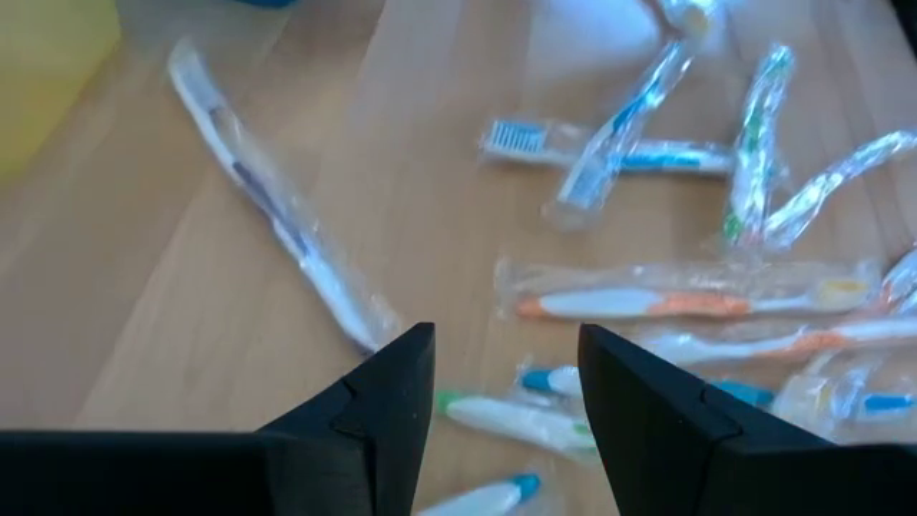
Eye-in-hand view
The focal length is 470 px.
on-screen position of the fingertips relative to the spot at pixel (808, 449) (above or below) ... above
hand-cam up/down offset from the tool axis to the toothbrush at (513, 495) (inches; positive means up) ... -3
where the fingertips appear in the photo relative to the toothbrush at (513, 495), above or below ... above
